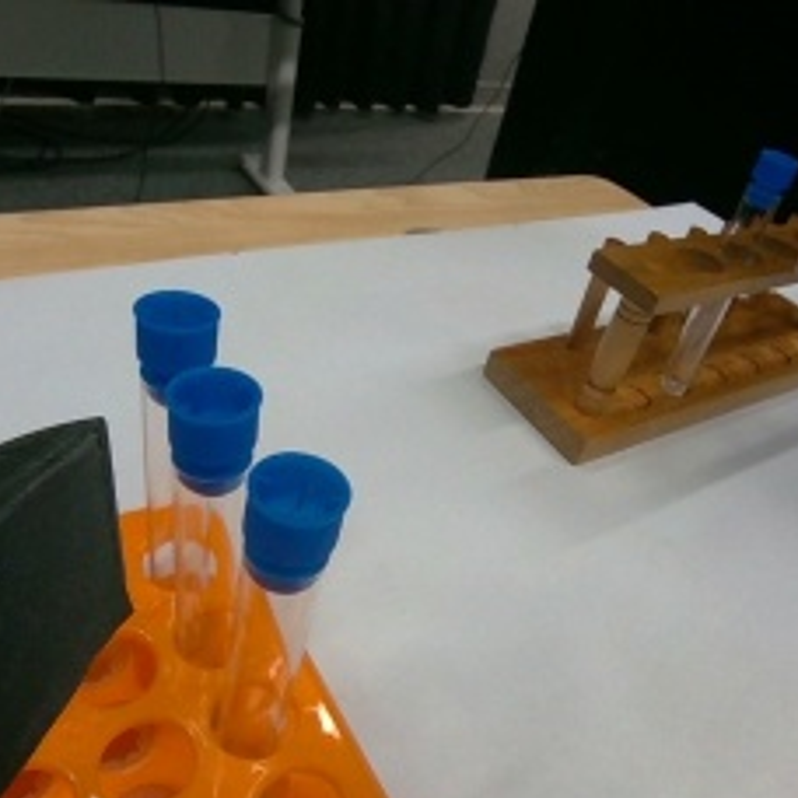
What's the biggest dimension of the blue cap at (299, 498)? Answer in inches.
0.9 in
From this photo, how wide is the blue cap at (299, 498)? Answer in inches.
0.6 in
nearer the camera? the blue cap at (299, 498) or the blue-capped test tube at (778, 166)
the blue cap
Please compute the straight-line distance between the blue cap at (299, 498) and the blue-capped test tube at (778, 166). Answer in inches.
10.6 in
